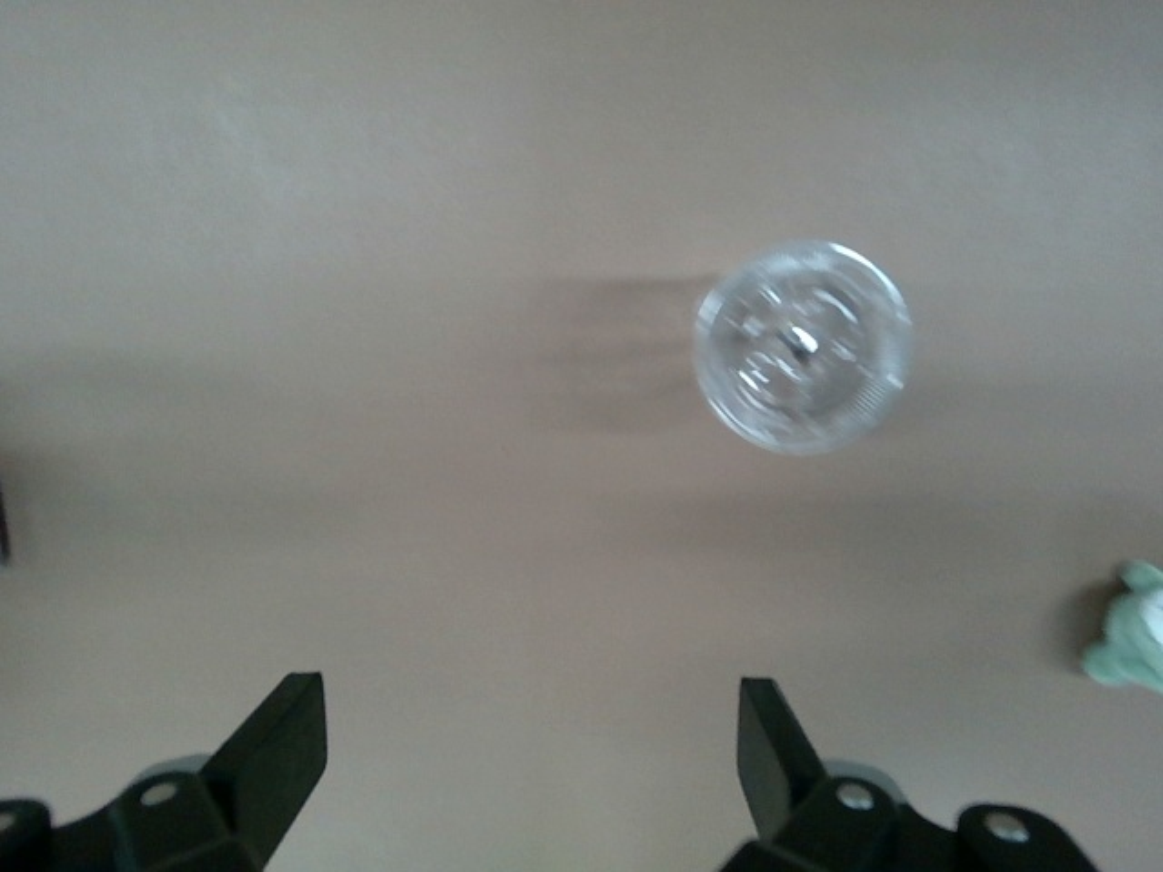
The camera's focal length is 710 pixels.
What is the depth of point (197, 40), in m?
0.422
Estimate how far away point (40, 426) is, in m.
0.485
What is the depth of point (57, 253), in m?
0.455
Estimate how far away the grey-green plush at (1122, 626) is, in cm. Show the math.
Real span ≈ 8.7 cm
Edges: (1122, 565), (1122, 685)
Span in the image = 685 − 565 = 120 px
Depth = focal length × real span ÷ span in the image = 710 × 8.7 ÷ 120 = 51.5 cm
